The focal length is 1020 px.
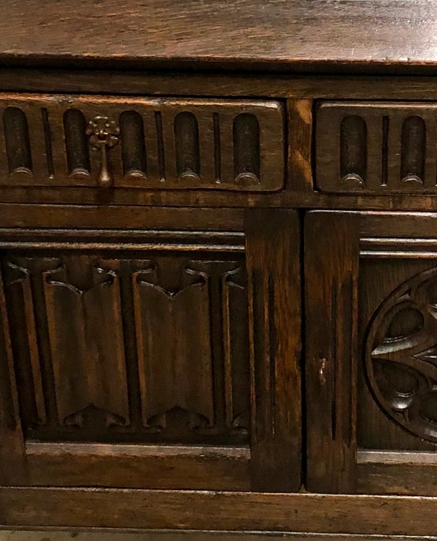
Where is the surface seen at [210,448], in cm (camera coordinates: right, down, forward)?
(-1, 24, 140)

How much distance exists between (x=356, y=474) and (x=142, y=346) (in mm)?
336

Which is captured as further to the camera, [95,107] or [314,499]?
[314,499]

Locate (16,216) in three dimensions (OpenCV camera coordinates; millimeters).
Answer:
(-243, -67, 1261)

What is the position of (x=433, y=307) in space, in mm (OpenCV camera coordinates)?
(270, 47, 1270)

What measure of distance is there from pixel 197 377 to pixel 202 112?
372 mm

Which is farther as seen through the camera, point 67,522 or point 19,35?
point 67,522

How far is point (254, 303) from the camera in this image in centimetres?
128

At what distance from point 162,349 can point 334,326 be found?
227 mm

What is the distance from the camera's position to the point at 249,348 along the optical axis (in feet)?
4.33

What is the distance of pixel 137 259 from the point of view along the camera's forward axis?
1.28m

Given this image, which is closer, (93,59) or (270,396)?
(93,59)

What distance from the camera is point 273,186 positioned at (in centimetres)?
119

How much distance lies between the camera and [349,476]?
4.53 ft

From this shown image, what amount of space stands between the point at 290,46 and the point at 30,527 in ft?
2.59

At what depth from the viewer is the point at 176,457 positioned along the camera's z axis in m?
1.40

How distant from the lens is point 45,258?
130cm

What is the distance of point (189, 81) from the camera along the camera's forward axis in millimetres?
1147

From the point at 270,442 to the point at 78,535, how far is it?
2.52 feet

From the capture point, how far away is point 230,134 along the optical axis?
117cm

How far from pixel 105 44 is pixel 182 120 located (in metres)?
0.12
